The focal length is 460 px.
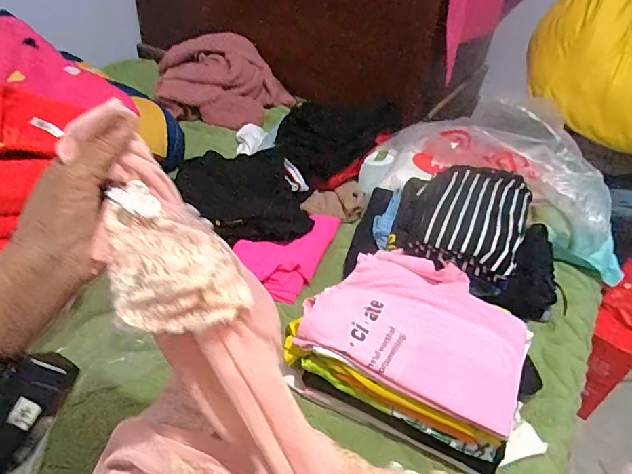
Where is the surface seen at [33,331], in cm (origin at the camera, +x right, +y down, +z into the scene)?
(-18.0, 6.0, 27.9)

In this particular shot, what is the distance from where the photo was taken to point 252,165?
0.97 metres

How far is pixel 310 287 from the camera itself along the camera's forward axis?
2.638 ft

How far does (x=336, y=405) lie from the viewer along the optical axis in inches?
25.02

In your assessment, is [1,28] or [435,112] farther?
[435,112]

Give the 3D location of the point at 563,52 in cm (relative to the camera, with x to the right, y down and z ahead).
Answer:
(54.4, -40.6, 105.5)

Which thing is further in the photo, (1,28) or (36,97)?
(1,28)

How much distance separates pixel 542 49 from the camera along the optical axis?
111.8 centimetres

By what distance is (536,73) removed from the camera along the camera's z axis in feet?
3.67

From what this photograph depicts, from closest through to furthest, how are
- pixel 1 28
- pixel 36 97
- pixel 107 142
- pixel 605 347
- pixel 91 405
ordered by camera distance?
1. pixel 107 142
2. pixel 91 405
3. pixel 36 97
4. pixel 1 28
5. pixel 605 347

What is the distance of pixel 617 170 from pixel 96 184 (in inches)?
51.94

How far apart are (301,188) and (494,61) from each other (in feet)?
4.07

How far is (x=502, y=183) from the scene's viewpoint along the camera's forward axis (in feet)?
2.65

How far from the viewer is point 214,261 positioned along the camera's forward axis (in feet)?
1.09

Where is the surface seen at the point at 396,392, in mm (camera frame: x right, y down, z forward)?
(98, 190, 562)

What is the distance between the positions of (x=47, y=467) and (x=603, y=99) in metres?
1.20

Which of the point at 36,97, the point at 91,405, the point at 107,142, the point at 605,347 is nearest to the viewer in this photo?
the point at 107,142

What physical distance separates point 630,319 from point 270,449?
3.442ft

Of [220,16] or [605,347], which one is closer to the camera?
[605,347]

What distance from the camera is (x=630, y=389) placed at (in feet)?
4.30

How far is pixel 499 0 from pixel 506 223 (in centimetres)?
83.2

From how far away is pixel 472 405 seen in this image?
21.54 inches

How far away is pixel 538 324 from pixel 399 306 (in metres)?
0.28
